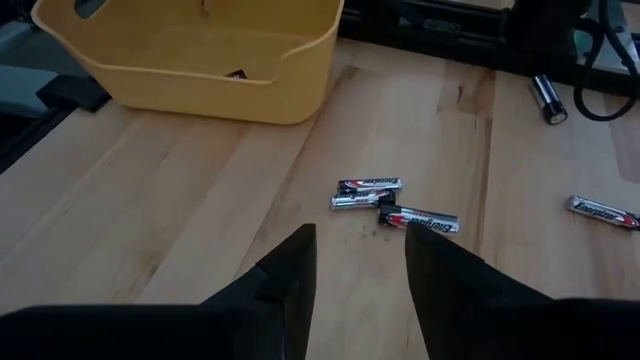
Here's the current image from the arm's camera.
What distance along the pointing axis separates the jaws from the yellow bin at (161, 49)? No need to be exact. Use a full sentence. The approach depth from the fingertips to the yellow bin at (161, 49) is about 25 centimetres.
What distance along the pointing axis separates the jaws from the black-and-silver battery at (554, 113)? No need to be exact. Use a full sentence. The approach depth from the fingertips to the black-and-silver battery at (554, 113) is about 17 centimetres.
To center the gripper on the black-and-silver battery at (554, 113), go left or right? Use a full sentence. To line up with the black-and-silver battery at (554, 113), the gripper must shift right.
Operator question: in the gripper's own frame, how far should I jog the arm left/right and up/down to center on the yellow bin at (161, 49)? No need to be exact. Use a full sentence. To center the yellow bin at (161, 49) on the tool axis, the gripper moves 17 centimetres left and 6 centimetres up.
